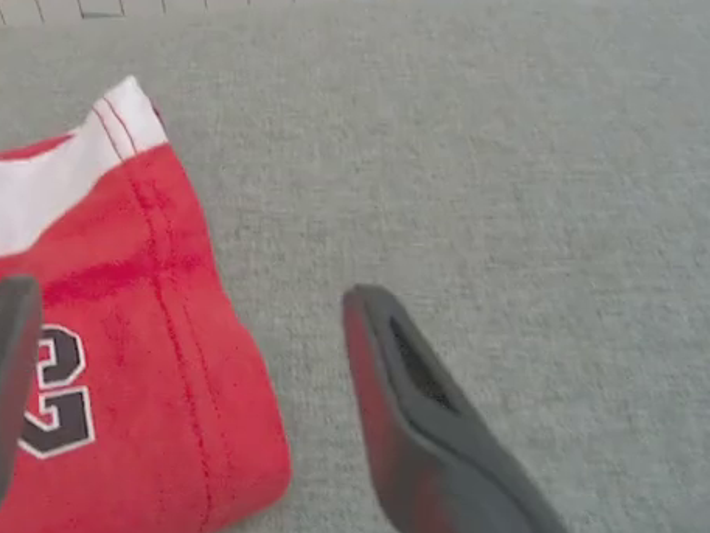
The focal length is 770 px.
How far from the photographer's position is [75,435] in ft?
0.51

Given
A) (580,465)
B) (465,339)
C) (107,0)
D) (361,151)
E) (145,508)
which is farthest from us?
(107,0)

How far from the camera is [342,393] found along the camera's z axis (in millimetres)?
186

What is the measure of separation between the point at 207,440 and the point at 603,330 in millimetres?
99

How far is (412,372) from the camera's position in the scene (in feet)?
0.32

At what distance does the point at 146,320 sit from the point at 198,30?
0.17 meters

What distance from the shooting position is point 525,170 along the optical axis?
240 mm

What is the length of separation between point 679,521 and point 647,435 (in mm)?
18

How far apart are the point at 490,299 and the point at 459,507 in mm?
129

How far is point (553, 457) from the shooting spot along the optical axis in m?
0.18

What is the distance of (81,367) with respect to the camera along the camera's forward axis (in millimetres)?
166

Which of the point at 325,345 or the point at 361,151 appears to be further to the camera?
the point at 361,151

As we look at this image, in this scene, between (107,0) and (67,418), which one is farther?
(107,0)

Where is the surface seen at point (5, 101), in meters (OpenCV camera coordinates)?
(-0.132, -0.063, 0.274)

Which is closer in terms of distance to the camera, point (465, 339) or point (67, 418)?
point (67, 418)

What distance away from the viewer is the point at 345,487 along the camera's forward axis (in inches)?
6.73

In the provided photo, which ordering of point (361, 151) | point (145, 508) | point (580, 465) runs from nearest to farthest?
point (145, 508) → point (580, 465) → point (361, 151)

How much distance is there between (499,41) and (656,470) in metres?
0.17

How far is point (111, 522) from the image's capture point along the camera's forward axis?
14.6 centimetres

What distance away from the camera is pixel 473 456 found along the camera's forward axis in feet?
0.28

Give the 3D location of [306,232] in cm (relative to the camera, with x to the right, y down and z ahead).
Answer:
(-1.3, -1.0, 22.1)

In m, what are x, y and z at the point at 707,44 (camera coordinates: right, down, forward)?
(0.116, -0.075, 0.288)

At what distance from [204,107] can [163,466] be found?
148 mm
